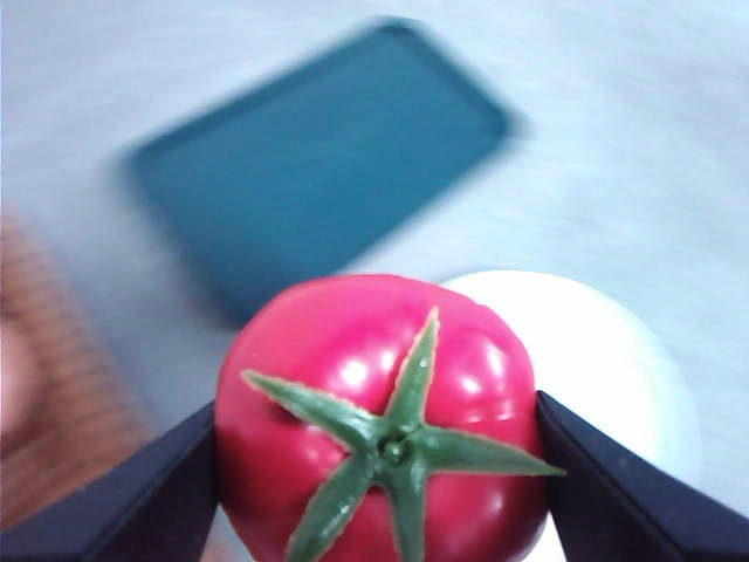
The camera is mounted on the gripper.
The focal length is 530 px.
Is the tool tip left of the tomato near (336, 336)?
nope
